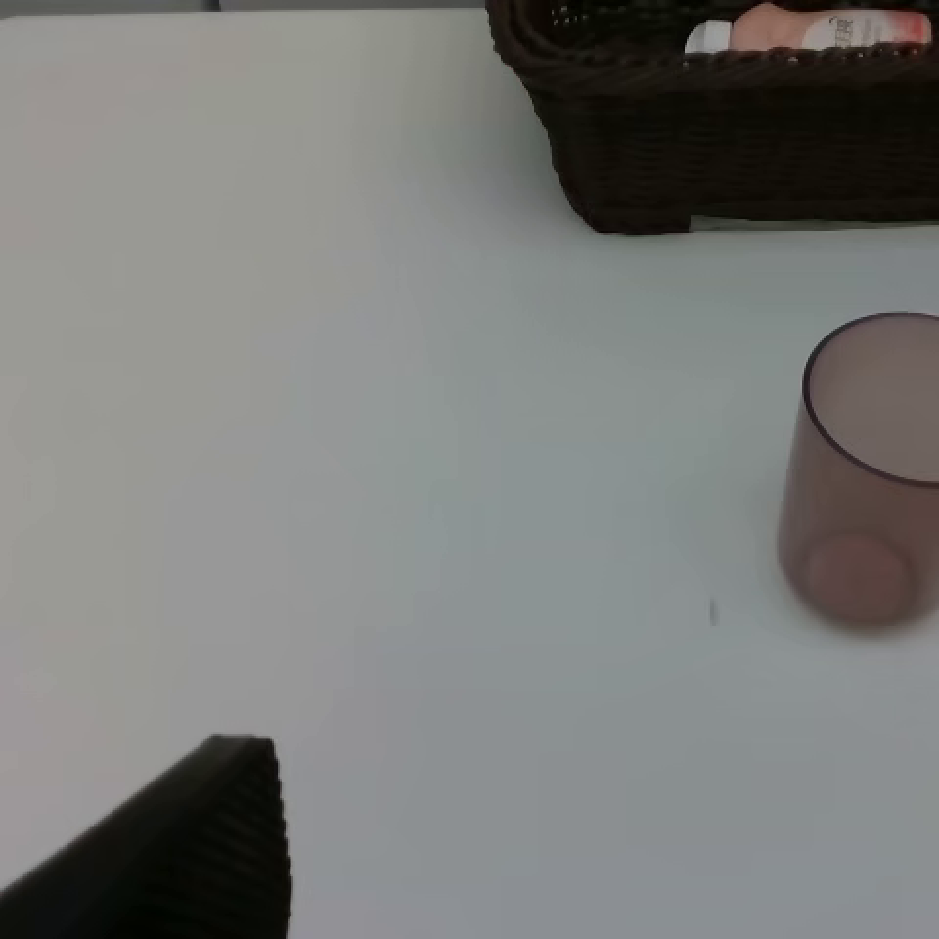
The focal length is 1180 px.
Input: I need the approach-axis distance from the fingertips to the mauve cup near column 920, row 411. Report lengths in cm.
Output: The fingertips would draw even with the mauve cup near column 920, row 411 after a forward move of 26.3 cm.
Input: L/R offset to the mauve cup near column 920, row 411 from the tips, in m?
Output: The lateral offset of the mauve cup near column 920, row 411 from the gripper fingertips is 0.091 m to the right.
